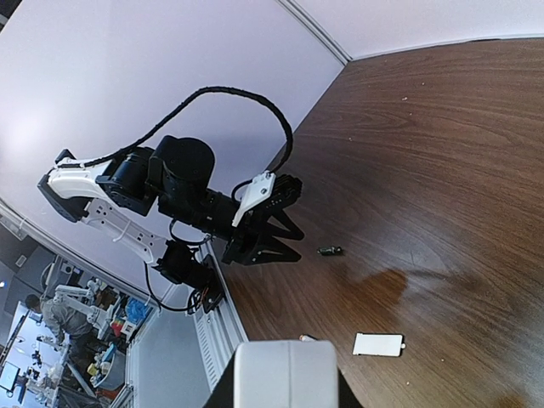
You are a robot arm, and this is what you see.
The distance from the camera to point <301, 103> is 86 centimeters.
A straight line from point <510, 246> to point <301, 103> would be 74 centimeters long.
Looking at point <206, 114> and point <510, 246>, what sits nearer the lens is point <510, 246>.
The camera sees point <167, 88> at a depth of 72 centimeters.
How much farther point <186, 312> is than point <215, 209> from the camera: 33 centimeters.
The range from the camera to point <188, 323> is 65 centimeters.
